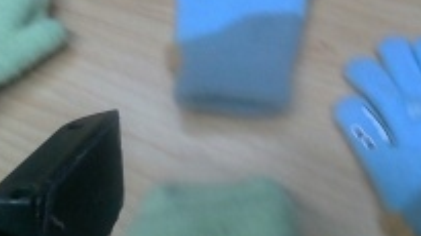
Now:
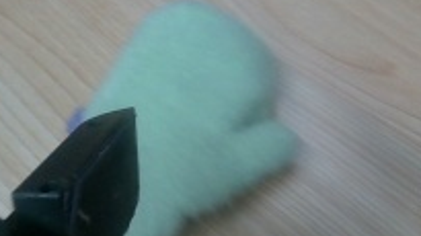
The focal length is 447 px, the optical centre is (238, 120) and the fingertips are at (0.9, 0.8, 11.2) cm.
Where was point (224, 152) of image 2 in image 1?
[10, 43]
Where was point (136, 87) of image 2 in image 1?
out of view
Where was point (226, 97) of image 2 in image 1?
[7, 8]
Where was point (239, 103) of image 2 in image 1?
[16, 10]
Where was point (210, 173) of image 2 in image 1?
[0, 57]
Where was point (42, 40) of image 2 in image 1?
out of view
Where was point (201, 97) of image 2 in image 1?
out of view
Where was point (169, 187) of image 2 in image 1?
out of view
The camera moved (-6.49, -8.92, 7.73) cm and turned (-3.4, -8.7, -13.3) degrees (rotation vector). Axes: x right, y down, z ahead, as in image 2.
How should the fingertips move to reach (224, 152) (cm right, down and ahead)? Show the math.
In image 1: (10, 43)
Lens distortion: small
Corrected for the turn = (10, 43) rotated by (3.4, 8.7, 13.3) degrees = (112, -20)
Disparity in y = -20 − 152 = -172 px
Pixels from centre = -20 − 120 = -140 px
Depth = (focal length × move down − pixels from centre × move ahead) ÷ disparity = (447 × (-8.92) − (-140) × 7.73) ÷ (-172) = (-3987.24 − (-1082.2)) ÷ (-172) = -2905.04 ÷ (-172) = 16.9 cm
Right of the camera = (x − centre x) × depth ÷ focal length = (224 − 238) × 16.9 ÷ 447 = -0.5 cm
Down from the camera = (y − centre y) × depth ÷ focal length = (152 − 120) × 16.9 ÷ 447 = 1.2 cm
From the fingertips = (right, down, depth) − fingertips = (-0.5, 1.2, 16.9) − (0.9, 0.8, 11.2) = (-1.4, 0.4, 5.7) cm
Would the fingertips close on that exact spot? no
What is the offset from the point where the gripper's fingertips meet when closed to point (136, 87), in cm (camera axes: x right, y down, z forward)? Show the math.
In image 1: out of view, so can't triangulate
Estimated depth ≈ 17.9 cm
Right of the camera = (x − centre x) × depth ÷ focal length = (136 − 238) × 17.9 ÷ 447 = -4.1 cm
Down from the camera = (y − centre y) × depth ÷ focal length = (87 − 120) × 17.9 ÷ 447 = -1.3 cm
From the fingertips = (right, down, depth) − fingertips = (-4.1, -1.3, 17.9) − (0.9, 0.8, 11.2) = (-5.0, -2.1, 6.7) cm
Would the fingertips close on that exact spot? no
